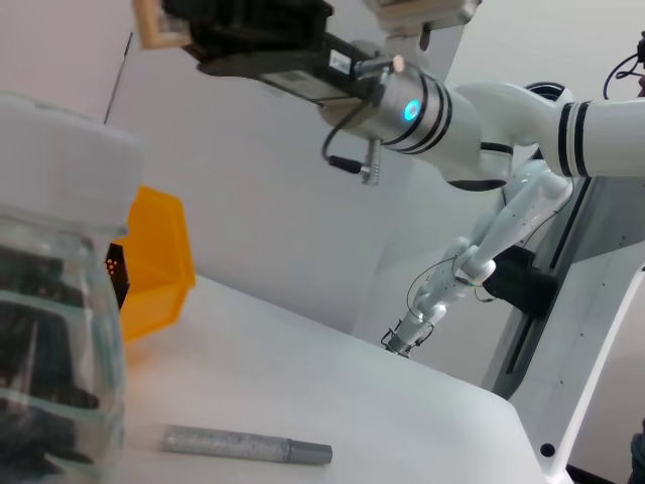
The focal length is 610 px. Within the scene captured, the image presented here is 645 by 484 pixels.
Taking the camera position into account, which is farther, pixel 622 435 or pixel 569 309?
pixel 622 435

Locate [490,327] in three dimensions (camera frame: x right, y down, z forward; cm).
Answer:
(69.4, 33.0, 245.6)

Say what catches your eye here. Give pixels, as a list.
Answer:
- tan eraser [154,22]

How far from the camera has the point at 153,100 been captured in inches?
31.83

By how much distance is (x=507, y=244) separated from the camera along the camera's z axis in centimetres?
183.6

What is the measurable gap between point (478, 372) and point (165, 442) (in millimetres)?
2279

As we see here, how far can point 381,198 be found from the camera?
2.558 feet

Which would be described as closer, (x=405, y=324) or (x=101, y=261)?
(x=101, y=261)

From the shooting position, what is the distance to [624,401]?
8.686 ft

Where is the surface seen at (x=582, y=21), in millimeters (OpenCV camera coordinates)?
(1019, -855, 2375)

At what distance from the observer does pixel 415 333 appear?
6.336 ft

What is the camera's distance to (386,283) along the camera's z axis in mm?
2575

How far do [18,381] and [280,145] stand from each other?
69.1cm

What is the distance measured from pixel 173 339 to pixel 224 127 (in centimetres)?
35.5

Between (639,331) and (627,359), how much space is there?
0.429ft

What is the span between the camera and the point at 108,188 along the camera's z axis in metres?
0.111

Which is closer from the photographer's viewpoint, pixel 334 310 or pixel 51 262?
pixel 51 262

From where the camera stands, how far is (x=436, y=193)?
2511 mm
